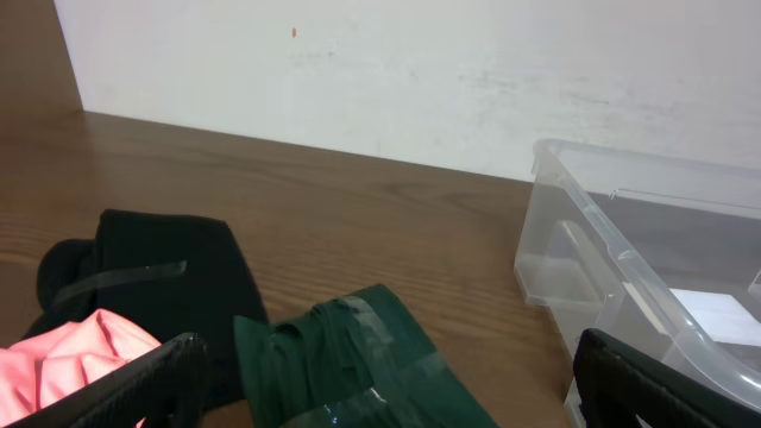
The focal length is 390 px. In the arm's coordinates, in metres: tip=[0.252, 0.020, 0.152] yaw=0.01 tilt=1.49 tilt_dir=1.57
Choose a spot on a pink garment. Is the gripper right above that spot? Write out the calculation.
Pink garment: pixel (83, 350)
Where the gripper would land: below the image
Offset right in the image: about -0.145 m
Offset up in the image: about 0.072 m
Image right, in the arm's axes = (cos(yaw), sin(yaw)) = (cos(0.01), sin(0.01)) = (1.000, 0.010)
Image up, in the arm's axes = (-sin(yaw), cos(yaw)) = (-0.010, 1.000)
Move = offset right * image right + offset up * image up = -0.145 * (1.000, 0.010) + 0.072 * (-0.010, 1.000) = (-0.146, 0.071) m
Target = tip + move = (0.252, 0.020) + (-0.146, 0.071) = (0.106, 0.091) m
Length of the move = sqrt((-0.146)^2 + 0.071^2) = 0.162 m
Lined up (within 0.02 m)? 0.162 >= 0.02, so no
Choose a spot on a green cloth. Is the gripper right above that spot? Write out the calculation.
Green cloth: pixel (345, 367)
Where the gripper would land: below the image
Offset right in the image: about -0.004 m
Offset up in the image: about 0.082 m
Image right, in the arm's axes = (cos(yaw), sin(yaw)) = (cos(0.01), sin(0.01)) = (1.000, 0.010)
Image up, in the arm's axes = (-sin(yaw), cos(yaw)) = (-0.010, 1.000)
Move = offset right * image right + offset up * image up = -0.004 * (1.000, 0.010) + 0.082 * (-0.010, 1.000) = (-0.005, 0.082) m
Target = tip + move = (0.252, 0.020) + (-0.005, 0.082) = (0.247, 0.102) m
Length of the move = sqrt((-0.005)^2 + 0.082^2) = 0.082 m
Lined up (within 0.02 m)? 0.082 >= 0.02, so no
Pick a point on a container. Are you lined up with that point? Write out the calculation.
Container: pixel (637, 259)
Where the gripper would land: below the image
Offset right in the image: about 0.144 m
Offset up in the image: about 0.103 m
Image right, in the arm's axes = (cos(yaw), sin(yaw)) = (cos(0.01), sin(0.01)) = (1.000, 0.010)
Image up, in the arm's axes = (-sin(yaw), cos(yaw)) = (-0.010, 1.000)
Move = offset right * image right + offset up * image up = 0.144 * (1.000, 0.010) + 0.103 * (-0.010, 1.000) = (0.143, 0.104) m
Target = tip + move = (0.252, 0.020) + (0.143, 0.104) = (0.395, 0.124) m
Length of the move = sqrt(0.143^2 + 0.104^2) = 0.177 m
Lined up (within 0.02 m)? 0.177 >= 0.02, so no
